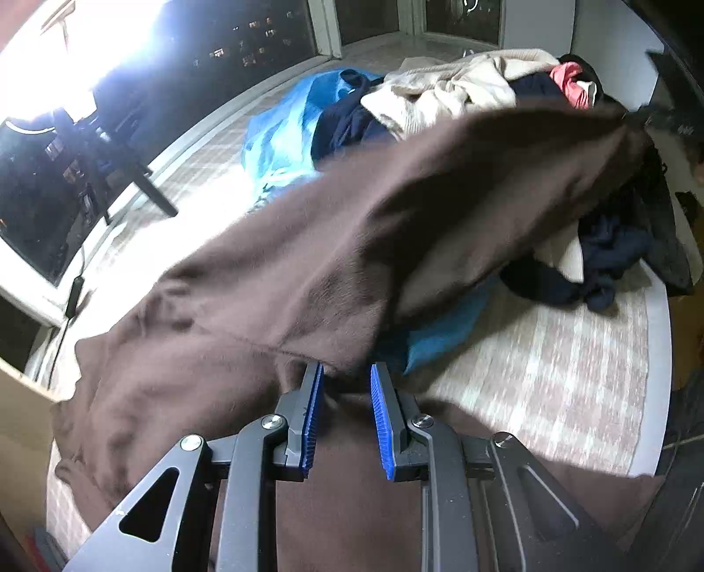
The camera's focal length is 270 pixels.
In the real scene, the spot at 346,307 and the spot at 335,285 are separated by 1 centimetre, point to point.
Seen from the camera, the spot at 541,265 lies at a depth of 17 centimetres.
From the viewpoint of this photo, the spot at 302,125 is 24 centimetres away.
